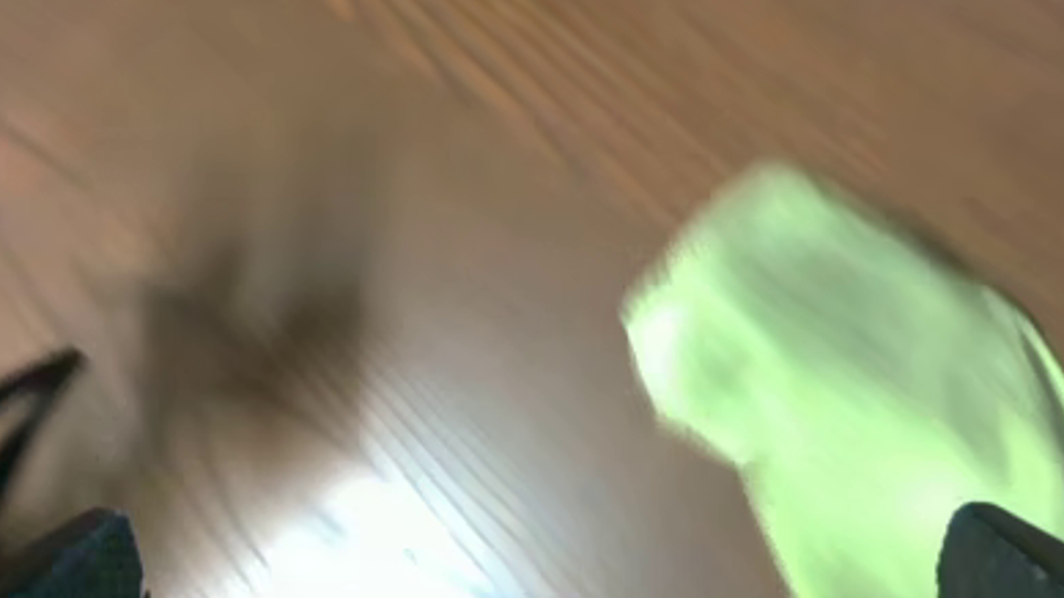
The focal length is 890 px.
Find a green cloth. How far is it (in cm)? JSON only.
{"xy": [843, 363], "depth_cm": 39.9}
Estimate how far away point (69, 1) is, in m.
0.600
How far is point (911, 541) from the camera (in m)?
0.375
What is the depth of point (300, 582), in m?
0.451
